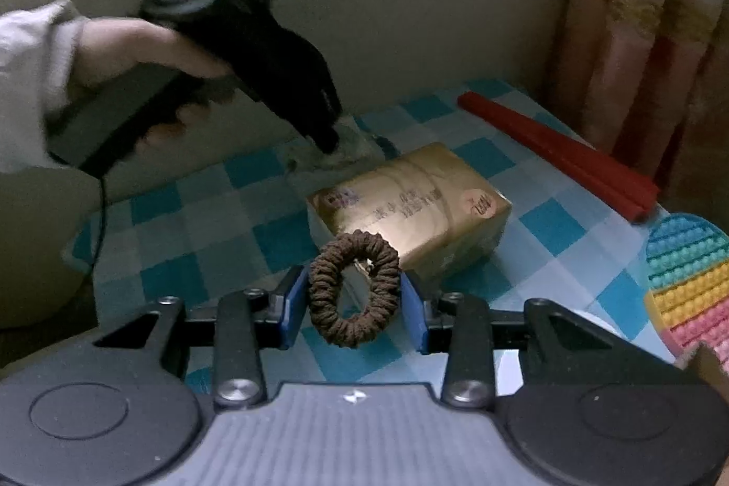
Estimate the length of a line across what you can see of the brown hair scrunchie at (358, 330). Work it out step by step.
Actual size ≈ 4.2 cm
Opposite edges: (354, 231), (354, 347)
Size in pixels = 347 − 231 = 116 px
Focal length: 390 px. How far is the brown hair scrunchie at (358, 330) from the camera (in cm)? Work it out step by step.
Depth = focal length × actual size ÷ size in pixels = 390 × 4.2 ÷ 116 = 14.1 cm
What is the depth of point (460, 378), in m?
0.065
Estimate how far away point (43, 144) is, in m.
0.164
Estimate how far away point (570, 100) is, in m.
0.569
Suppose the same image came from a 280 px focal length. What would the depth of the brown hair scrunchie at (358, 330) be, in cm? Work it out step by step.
Depth = focal length × actual size ÷ size in pixels = 280 × 4.2 ÷ 116 = 10.1 cm
